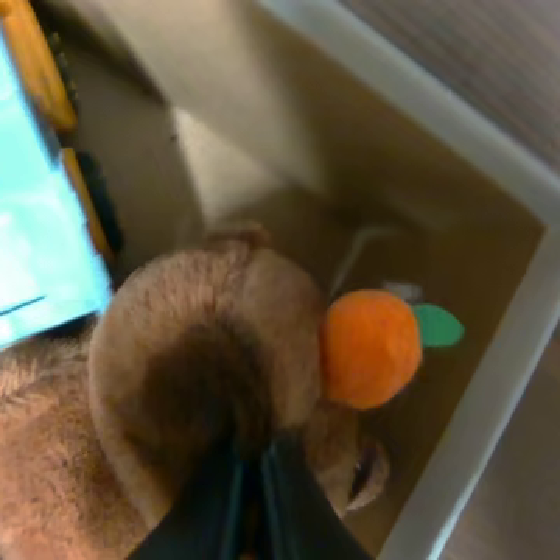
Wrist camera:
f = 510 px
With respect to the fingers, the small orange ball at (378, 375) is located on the right.
